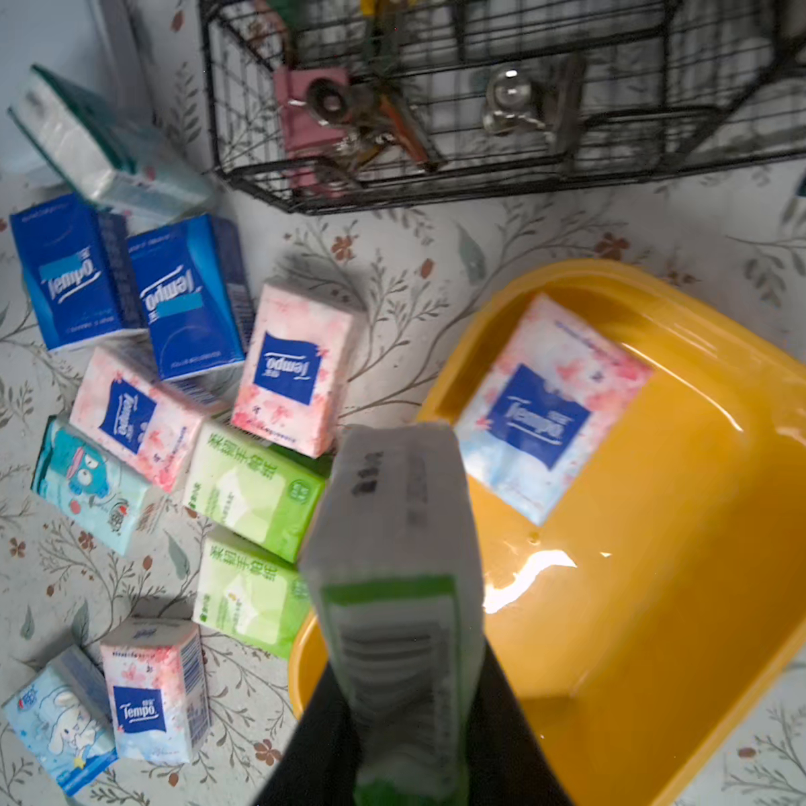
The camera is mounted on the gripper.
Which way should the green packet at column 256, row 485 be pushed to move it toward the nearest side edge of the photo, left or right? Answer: left
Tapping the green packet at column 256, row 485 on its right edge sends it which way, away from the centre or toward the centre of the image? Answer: away from the centre
